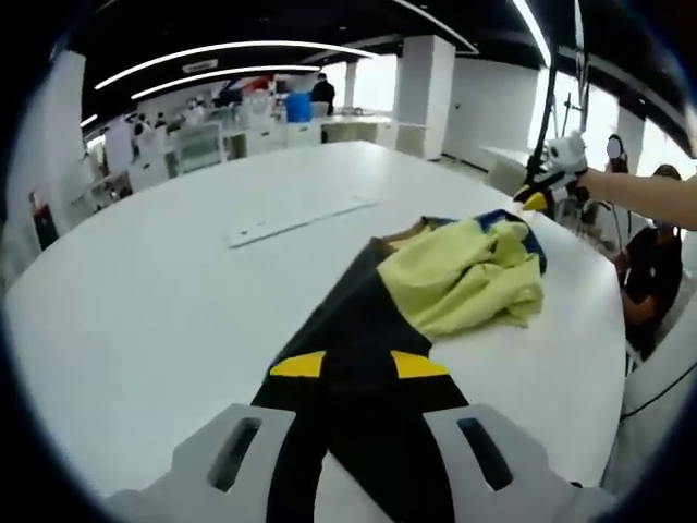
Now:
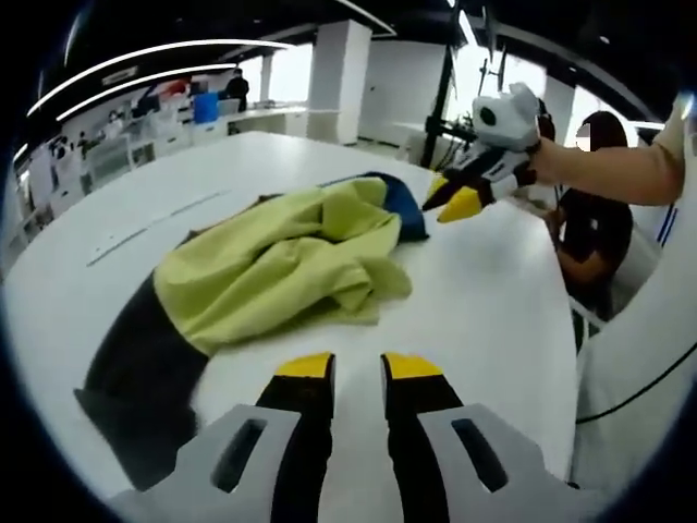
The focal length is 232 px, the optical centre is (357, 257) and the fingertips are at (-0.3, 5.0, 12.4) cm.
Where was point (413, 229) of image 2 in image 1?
[540, 263]
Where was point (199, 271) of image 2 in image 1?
[427, 279]
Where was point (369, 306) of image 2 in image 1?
[522, 315]
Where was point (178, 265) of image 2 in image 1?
[402, 271]
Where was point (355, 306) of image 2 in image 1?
[519, 314]
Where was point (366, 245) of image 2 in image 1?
[525, 273]
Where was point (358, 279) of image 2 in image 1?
[527, 297]
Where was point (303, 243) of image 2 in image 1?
[489, 267]
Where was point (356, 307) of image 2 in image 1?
[519, 315]
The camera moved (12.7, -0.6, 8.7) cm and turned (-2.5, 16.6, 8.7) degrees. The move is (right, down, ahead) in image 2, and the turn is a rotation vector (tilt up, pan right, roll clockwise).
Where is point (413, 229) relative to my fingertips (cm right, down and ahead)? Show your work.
In image 1: (540, 263)
Lens distortion: too large to triangulate
Depth ≈ 27.0 cm
Right of the camera ≈ 6.7 cm
Down from the camera ≈ -3.4 cm
Offset = (right, down, depth) − fingertips = (6.7, -3.4, 27.0) − (-0.3, 5.0, 12.4) = (7.0, -8.4, 14.6) cm
Between the fingers? no
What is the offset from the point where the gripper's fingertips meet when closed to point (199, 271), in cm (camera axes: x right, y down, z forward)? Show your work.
In image 1: (427, 279)
Lens distortion: too large to triangulate
Depth ≈ 15.3 cm
Right of the camera ≈ -12.5 cm
Down from the camera ≈ 1.1 cm
Offset = (right, down, depth) − fingertips = (-12.5, 1.1, 15.3) − (-0.3, 5.0, 12.4) = (-12.2, -3.9, 2.9) cm
Between the fingers? no
